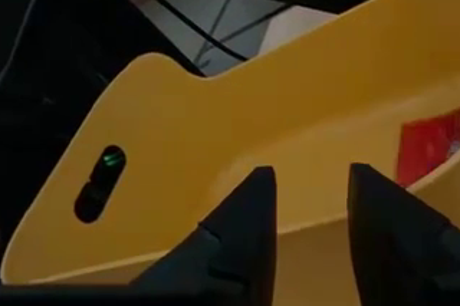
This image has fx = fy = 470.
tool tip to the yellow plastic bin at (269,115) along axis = 22.6 centimeters
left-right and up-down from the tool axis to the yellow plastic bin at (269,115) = 0.2 centimeters left / 7.6 centimeters down
